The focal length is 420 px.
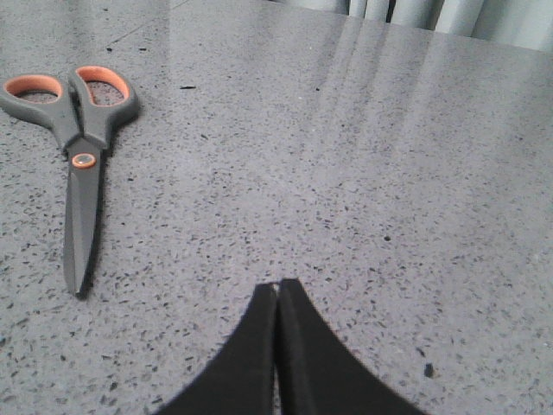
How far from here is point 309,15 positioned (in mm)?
521

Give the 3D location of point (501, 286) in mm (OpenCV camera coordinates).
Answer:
(100, 40, 192)

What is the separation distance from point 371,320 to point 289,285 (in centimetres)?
7.3

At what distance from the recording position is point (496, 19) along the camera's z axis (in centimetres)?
55.4

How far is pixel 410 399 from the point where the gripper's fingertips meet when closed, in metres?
0.063

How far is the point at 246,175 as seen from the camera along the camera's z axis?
23.5cm

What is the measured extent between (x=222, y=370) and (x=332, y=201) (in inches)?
6.27

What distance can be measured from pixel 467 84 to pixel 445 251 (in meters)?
0.248

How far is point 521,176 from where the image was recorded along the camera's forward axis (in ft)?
0.892

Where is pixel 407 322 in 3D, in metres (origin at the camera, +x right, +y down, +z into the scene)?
(0.051, 0.049, 0.169)

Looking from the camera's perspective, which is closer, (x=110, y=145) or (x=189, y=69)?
(x=110, y=145)

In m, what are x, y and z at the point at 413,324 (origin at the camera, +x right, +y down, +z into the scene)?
(0.053, 0.050, 0.169)

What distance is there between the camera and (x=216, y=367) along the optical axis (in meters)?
0.075

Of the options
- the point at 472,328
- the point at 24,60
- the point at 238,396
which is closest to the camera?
the point at 238,396

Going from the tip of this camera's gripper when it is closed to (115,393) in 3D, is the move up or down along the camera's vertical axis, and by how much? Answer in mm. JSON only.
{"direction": "down", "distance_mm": 29}

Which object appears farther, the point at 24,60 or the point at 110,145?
the point at 24,60

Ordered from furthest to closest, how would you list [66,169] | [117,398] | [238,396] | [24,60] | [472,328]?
[24,60]
[66,169]
[472,328]
[117,398]
[238,396]

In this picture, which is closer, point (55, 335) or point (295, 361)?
point (295, 361)

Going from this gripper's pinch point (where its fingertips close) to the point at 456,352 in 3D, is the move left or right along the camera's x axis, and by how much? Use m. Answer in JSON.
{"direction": "right", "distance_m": 0.066}

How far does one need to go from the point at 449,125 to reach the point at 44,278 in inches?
11.02

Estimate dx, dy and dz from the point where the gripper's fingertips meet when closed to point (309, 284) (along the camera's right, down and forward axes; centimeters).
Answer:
(1.2, 0.5, 6.1)

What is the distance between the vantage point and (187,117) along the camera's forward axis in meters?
0.279

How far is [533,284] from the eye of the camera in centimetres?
19.5

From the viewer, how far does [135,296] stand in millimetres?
163

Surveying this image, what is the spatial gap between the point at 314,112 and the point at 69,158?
0.167 metres

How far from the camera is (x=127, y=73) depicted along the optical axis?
321 mm

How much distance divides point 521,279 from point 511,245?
24 millimetres
